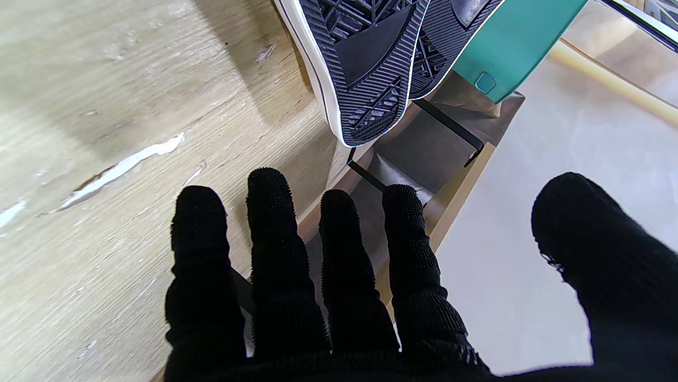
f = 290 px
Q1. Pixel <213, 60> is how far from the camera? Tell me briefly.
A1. The estimated depth of pixel <213, 60> from the camera is 137 millimetres.

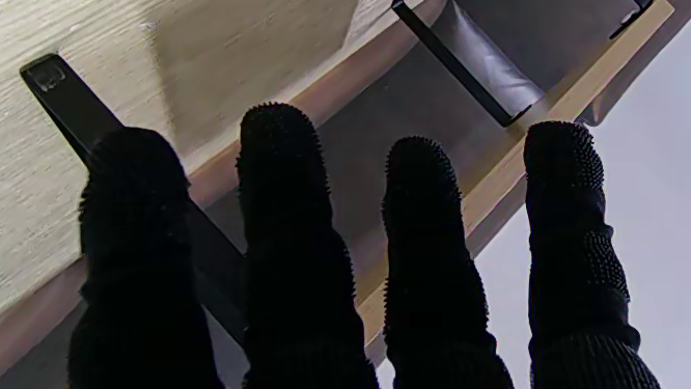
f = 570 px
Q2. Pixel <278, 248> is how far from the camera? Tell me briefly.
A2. The estimated depth of pixel <278, 248> from the camera is 94 millimetres.

